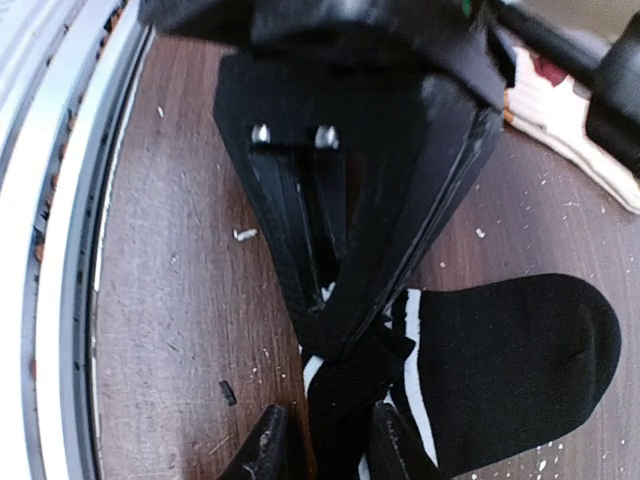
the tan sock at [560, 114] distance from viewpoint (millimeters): 181
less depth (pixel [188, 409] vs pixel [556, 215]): pixel [188, 409]
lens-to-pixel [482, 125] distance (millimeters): 69
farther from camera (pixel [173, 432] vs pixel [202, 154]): pixel [202, 154]
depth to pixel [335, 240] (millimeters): 99
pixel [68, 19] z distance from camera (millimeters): 126
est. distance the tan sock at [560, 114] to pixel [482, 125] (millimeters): 175
